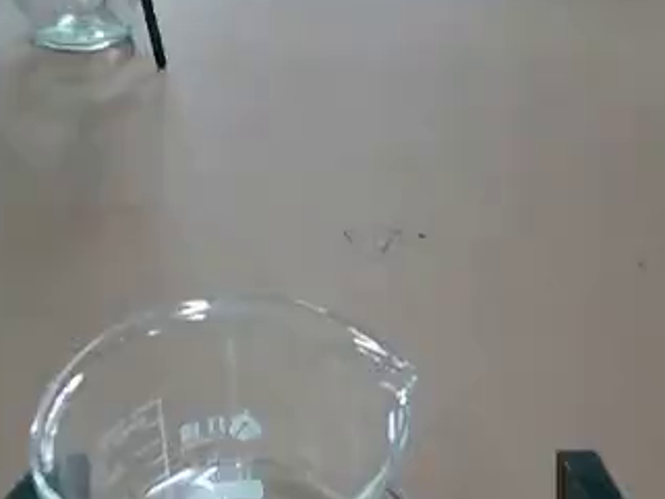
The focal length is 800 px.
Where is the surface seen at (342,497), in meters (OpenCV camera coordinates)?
(0.002, 0.051, 0.172)

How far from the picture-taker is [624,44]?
0.502 m

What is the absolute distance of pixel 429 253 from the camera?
0.298 m

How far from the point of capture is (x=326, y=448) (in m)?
0.168

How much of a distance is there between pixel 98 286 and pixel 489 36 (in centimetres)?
33.0

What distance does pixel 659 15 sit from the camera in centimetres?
56.3

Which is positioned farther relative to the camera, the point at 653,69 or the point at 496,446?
the point at 653,69

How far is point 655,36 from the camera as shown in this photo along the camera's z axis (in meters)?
0.521

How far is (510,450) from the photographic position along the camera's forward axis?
0.722ft

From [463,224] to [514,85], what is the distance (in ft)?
0.509

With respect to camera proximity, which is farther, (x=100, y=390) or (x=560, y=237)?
(x=560, y=237)

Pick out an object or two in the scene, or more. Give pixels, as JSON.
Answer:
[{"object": "beaker", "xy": [224, 483]}]

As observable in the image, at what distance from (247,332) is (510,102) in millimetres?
298

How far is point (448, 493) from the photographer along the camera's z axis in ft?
0.683

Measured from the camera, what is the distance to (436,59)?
0.467 meters

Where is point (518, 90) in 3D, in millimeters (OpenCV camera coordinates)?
(103, -88, 432)

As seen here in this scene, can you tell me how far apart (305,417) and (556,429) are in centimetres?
9.3

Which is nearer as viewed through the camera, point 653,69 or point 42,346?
point 42,346
